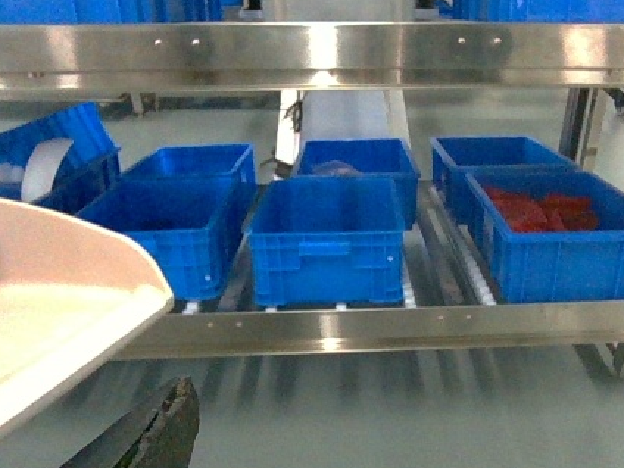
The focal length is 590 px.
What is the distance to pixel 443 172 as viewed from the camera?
5.918ft

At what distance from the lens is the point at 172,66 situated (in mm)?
947

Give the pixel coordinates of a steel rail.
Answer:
(414, 327)

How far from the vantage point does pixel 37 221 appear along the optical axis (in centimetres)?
32.8

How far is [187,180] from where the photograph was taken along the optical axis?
161.1 cm

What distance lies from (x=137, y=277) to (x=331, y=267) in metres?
0.905

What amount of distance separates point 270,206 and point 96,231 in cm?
113.2

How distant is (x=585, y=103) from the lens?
1.720m

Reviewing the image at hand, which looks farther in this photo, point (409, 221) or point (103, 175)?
point (103, 175)

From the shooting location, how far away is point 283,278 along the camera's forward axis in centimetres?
123.0

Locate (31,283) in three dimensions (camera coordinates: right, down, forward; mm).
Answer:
(-150, 27, 334)

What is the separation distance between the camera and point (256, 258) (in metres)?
1.215

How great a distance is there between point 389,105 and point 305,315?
143.8 centimetres

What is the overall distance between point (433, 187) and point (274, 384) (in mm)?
841

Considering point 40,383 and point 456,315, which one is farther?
point 456,315

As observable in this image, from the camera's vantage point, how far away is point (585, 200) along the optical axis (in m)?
1.470

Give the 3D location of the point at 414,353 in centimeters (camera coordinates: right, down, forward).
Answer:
(28.2, 33.3, 159.4)

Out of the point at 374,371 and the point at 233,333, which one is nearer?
the point at 233,333
